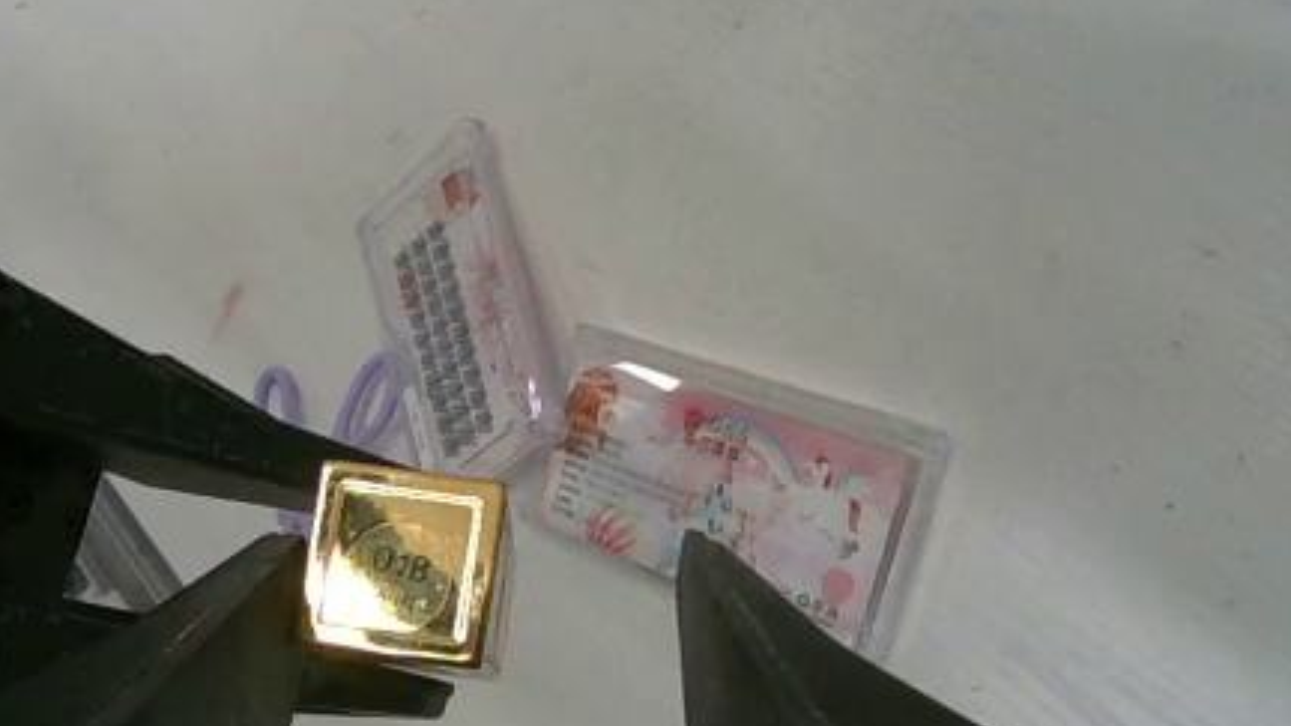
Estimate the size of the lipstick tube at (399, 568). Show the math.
Real size ~ 2.3 cm
Endpoints: (305, 557), (498, 581)
Size in the image = sqrt((498 - 305)**2 + (581 - 557)**2) = 194 px
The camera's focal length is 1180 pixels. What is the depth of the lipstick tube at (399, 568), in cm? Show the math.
Distance from the camera = focal length * real size / size in the image = 1180 * 2.3 / 194 = 14.0 cm
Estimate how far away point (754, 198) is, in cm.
33.0
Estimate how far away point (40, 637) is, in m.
0.156
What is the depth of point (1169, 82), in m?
0.266
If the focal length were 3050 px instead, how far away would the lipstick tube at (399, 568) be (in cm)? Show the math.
Distance from the camera = focal length * real size / size in the image = 3050 * 2.3 / 194 = 36.2 cm
